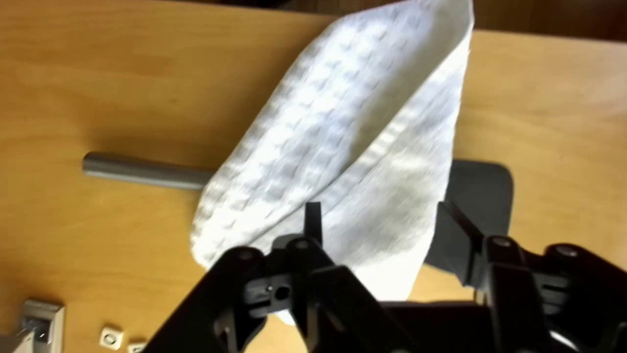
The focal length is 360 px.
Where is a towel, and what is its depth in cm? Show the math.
Position in the image: (345, 146)
Edge pixels: (255, 119), (451, 155)
Apparent size = sqrt((451 - 255)^2 + (155 - 119)^2) = 199 px
True size ≈ 14.7 cm
Distance from the camera = focal length * true size / apparent size = 360 * 14.7 / 199 = 26.6 cm
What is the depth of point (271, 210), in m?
0.276
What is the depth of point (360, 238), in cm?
27.5
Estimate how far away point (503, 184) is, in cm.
25.5
